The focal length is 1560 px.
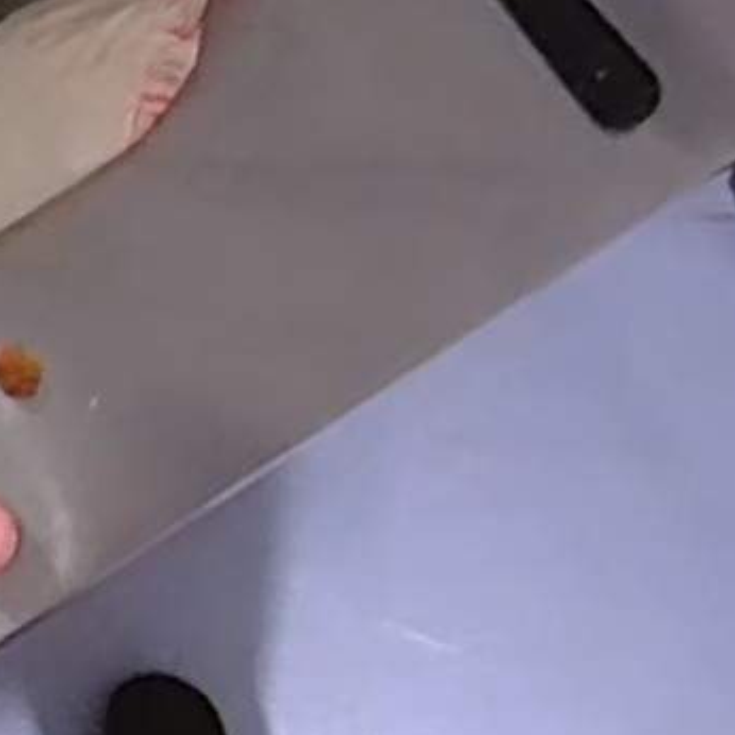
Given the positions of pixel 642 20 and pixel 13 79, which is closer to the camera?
pixel 13 79

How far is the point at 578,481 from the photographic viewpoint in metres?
1.342

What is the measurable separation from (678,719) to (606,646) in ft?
0.262

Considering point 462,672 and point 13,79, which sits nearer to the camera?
point 13,79

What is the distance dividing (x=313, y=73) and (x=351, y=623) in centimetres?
72.6

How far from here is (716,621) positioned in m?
1.343

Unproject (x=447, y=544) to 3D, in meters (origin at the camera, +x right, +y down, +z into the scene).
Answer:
(0.066, 0.149, 1.341)

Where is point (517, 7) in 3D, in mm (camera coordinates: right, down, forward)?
(53, -127, 552)

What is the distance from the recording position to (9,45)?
19.56 inches

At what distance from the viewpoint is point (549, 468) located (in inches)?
52.94

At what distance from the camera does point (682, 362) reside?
1.329m

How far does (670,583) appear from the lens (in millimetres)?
1347

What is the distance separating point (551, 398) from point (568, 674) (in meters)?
0.234

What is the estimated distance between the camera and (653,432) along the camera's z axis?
1338 mm

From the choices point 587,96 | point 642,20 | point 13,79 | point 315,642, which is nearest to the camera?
point 13,79

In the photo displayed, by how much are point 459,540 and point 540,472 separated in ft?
0.293

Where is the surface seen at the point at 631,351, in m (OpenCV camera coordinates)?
(0.222, -0.014, 1.340)

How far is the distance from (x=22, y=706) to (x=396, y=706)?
0.299 meters

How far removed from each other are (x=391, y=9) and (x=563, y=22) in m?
0.063

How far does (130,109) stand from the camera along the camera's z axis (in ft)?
1.706

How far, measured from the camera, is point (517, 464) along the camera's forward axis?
1.338 m

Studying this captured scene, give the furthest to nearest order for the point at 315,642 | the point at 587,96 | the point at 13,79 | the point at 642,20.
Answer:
the point at 315,642 > the point at 642,20 > the point at 587,96 > the point at 13,79
